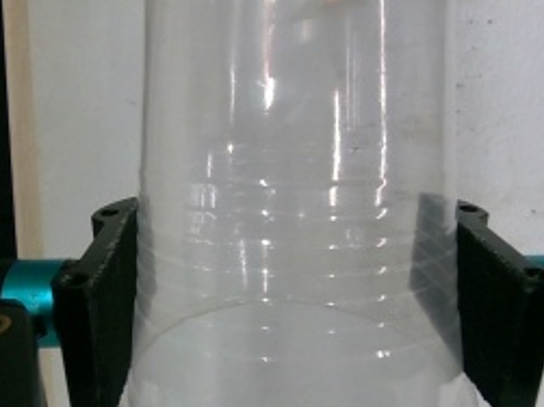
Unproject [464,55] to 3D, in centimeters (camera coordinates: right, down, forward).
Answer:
(9.0, -7.0, 22.9)

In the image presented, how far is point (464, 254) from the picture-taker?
0.089m

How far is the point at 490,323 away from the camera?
8.1 cm

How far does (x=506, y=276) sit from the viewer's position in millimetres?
76

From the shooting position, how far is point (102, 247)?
0.260 ft

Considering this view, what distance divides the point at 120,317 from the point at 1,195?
0.958 ft

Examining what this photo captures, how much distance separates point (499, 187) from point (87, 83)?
0.634 ft

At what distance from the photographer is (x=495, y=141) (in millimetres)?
224

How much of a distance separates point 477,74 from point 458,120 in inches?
0.96

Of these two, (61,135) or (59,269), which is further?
(61,135)

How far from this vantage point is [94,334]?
6.9 cm

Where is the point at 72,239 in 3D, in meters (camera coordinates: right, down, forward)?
(-0.088, 0.016, 0.200)

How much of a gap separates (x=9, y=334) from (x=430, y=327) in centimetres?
6.9

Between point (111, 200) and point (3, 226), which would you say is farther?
point (3, 226)

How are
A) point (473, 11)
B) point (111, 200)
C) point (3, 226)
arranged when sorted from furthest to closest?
point (3, 226) → point (473, 11) → point (111, 200)

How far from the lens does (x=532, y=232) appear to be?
220 mm

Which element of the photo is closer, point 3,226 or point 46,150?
point 46,150

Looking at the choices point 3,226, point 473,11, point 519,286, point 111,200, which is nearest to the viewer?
point 519,286

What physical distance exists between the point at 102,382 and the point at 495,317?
0.211 ft

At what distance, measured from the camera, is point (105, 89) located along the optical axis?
21.1 centimetres

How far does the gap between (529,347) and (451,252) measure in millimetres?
21

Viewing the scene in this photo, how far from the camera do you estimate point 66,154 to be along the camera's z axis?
0.205 metres

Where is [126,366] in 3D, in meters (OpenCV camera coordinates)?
(-0.027, 0.030, 0.085)
